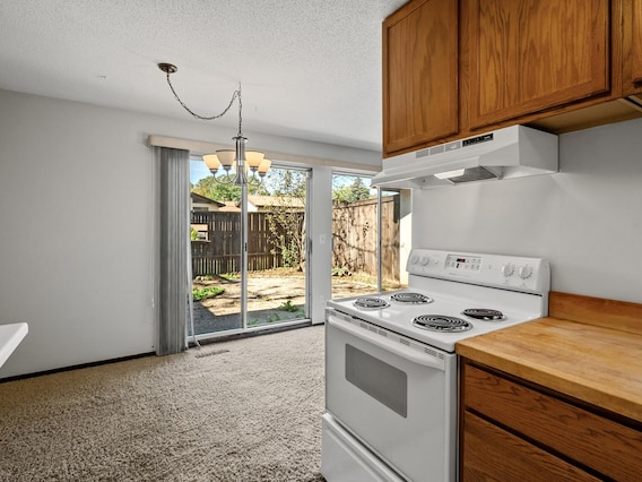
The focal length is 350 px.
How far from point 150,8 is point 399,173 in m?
1.57

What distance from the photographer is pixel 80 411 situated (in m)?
2.53

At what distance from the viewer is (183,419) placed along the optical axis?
239cm

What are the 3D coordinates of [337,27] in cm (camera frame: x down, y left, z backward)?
(-124, -10, -202)

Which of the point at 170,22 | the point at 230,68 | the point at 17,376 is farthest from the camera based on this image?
the point at 17,376

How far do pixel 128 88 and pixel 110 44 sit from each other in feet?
2.48

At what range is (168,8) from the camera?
6.09ft

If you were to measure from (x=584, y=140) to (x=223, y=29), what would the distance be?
197cm

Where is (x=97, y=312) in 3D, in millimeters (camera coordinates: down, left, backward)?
(684, 2119, -3388)

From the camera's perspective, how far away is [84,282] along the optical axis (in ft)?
10.9

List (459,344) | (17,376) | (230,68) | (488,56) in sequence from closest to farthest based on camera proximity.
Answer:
(459,344), (488,56), (230,68), (17,376)

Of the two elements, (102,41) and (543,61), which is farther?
(102,41)

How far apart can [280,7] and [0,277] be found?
3163mm

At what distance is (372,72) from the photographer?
8.51 feet

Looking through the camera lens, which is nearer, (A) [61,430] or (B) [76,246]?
(A) [61,430]

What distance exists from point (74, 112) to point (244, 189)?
176 cm

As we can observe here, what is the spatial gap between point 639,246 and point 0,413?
3852 mm

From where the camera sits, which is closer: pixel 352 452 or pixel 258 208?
pixel 352 452

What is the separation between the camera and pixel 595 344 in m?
1.14

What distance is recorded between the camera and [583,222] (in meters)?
1.43

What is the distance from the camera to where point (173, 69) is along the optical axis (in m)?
2.54

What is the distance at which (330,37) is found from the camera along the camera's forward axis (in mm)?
2124

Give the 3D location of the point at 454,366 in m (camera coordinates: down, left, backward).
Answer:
(0.42, -0.45, -1.14)
